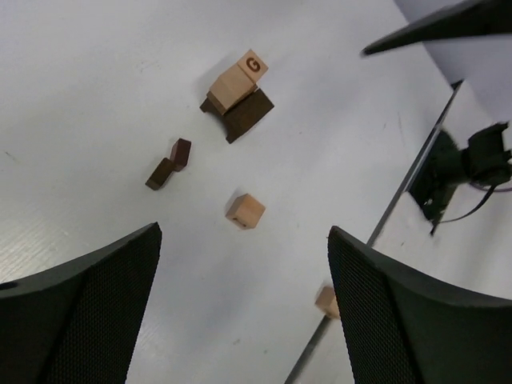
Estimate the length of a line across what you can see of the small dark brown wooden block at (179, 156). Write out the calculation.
Actual span ≈ 3.5 cm
Opposite edges: (176, 170), (184, 139)
Apparent span = √((184 − 176)² + (170 − 139)²) = 32 px
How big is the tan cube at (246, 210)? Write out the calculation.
Actual span ≈ 3.8 cm
Opposite edges: (237, 225), (255, 198)
Apparent span = √((255 − 237)² + (225 − 198)²) = 32 px
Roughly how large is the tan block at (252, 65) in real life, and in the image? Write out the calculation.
Actual span ≈ 2.9 cm
Opposite edges: (243, 56), (261, 75)
Apparent span = √((261 − 243)² + (75 − 56)²) = 26 px
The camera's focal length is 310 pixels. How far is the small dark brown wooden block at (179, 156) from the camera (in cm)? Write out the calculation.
Depth = focal length × actual span ÷ apparent span = 310 × 3.5 ÷ 32 = 33.9 cm
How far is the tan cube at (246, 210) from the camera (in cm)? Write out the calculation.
Depth = focal length × actual span ÷ apparent span = 310 × 3.8 ÷ 32 = 36.8 cm
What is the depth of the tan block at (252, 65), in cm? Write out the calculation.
Depth = focal length × actual span ÷ apparent span = 310 × 2.9 ÷ 26 = 34.6 cm
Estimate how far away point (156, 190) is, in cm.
34.0
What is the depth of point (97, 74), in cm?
33.8
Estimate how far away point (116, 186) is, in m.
0.326
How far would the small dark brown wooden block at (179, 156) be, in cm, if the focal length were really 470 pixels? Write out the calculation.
Depth = focal length × actual span ÷ apparent span = 470 × 3.5 ÷ 32 = 51.4 cm
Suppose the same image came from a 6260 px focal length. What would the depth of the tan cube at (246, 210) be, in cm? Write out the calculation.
Depth = focal length × actual span ÷ apparent span = 6260 × 3.8 ÷ 32 = 743.4 cm
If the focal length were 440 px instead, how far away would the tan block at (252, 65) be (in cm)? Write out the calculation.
Depth = focal length × actual span ÷ apparent span = 440 × 2.9 ÷ 26 = 49.1 cm
